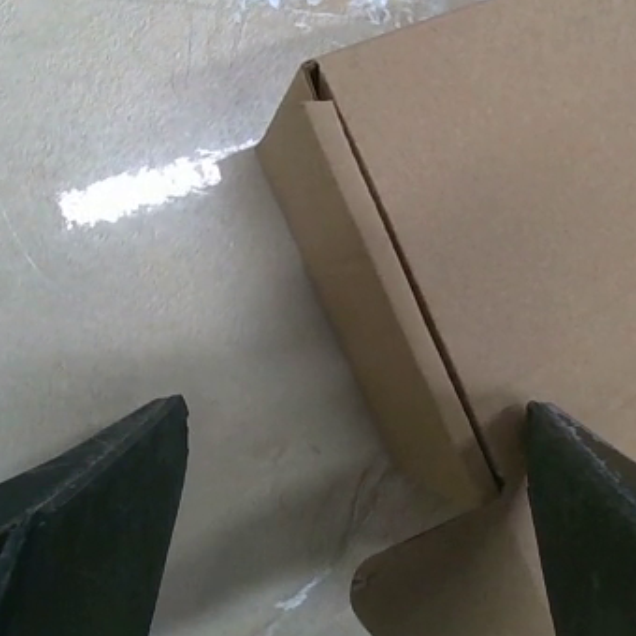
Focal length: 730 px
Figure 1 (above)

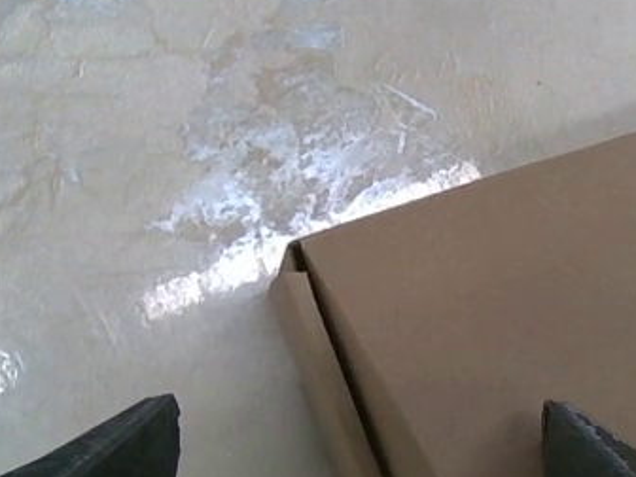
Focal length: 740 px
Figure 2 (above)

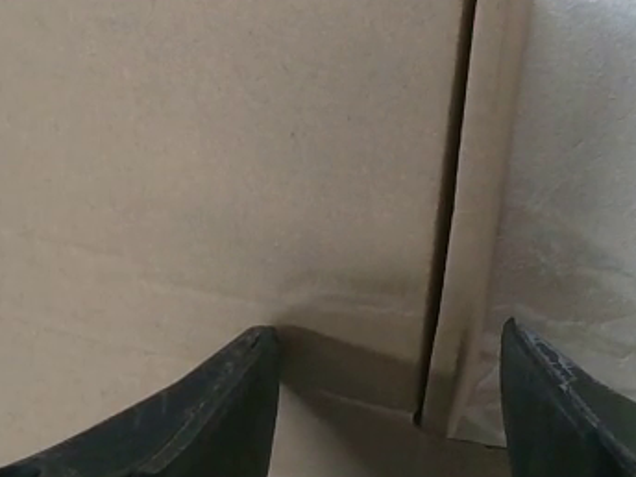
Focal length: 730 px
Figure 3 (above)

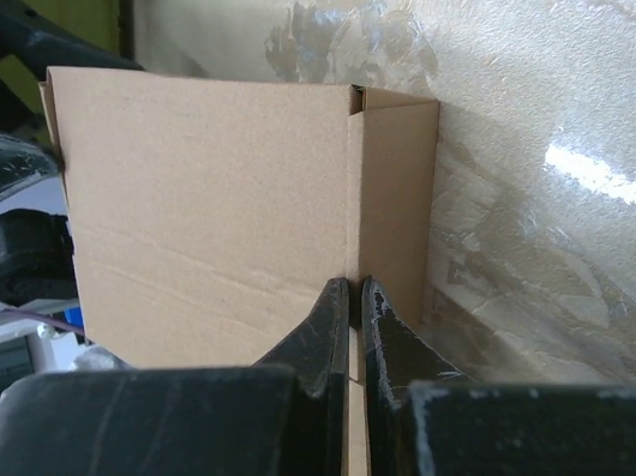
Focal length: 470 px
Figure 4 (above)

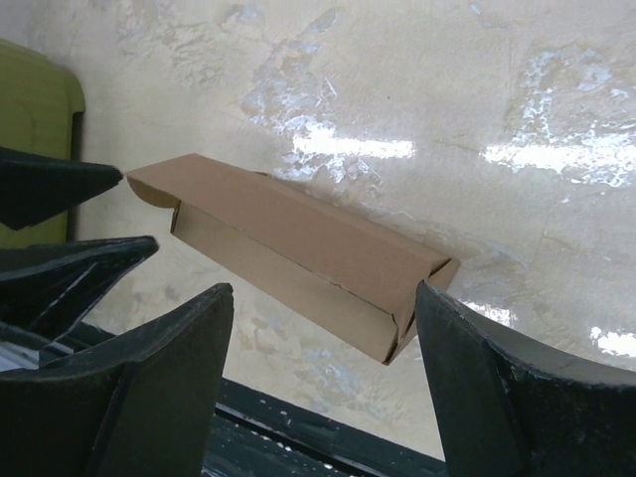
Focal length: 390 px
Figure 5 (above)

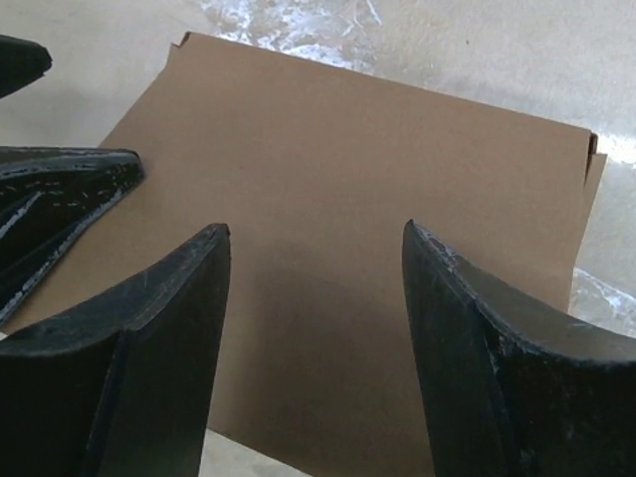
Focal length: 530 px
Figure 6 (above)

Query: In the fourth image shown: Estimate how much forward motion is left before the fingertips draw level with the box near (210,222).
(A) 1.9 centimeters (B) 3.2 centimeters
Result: (B)
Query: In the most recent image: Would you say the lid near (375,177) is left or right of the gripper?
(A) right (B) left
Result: (A)
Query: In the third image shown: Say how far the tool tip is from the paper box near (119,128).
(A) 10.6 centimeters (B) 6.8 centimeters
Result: (B)
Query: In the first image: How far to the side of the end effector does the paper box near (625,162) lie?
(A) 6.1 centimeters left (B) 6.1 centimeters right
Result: (B)
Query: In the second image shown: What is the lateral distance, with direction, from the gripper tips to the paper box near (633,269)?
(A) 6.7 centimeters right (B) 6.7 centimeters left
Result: (A)
